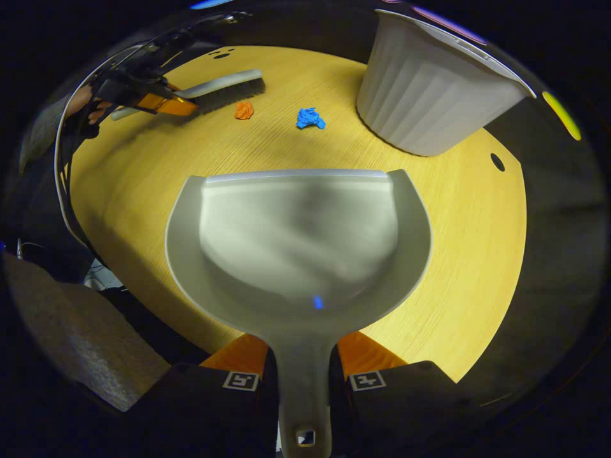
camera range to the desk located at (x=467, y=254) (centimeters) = 23
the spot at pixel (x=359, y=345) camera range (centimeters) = 10
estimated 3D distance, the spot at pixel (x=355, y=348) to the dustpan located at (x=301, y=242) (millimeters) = 100
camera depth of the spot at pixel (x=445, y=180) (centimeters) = 26
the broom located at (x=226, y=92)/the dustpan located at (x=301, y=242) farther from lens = broom
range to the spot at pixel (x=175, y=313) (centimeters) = 20
